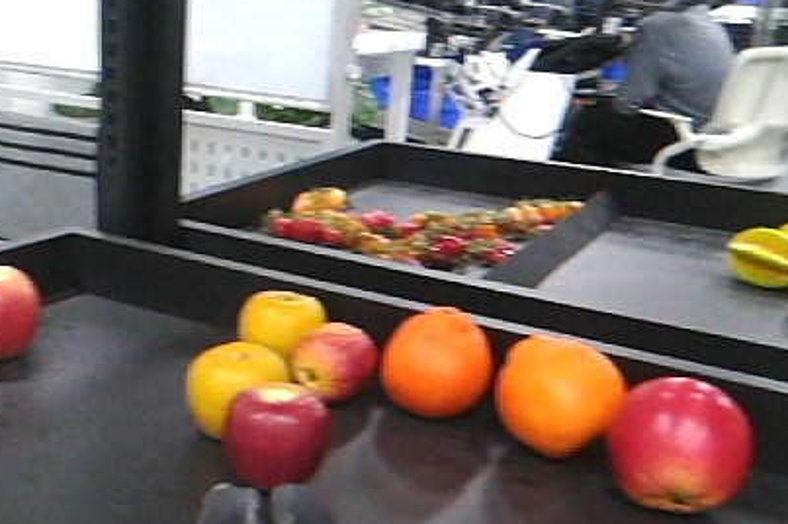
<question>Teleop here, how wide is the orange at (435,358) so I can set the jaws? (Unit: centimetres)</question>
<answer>Close to 9.4 cm.</answer>
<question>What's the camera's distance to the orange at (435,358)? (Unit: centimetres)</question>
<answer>Maybe 80.6 cm.</answer>
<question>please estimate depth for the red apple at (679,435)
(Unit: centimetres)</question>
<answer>The red apple at (679,435) sits about 67.3 cm away.</answer>
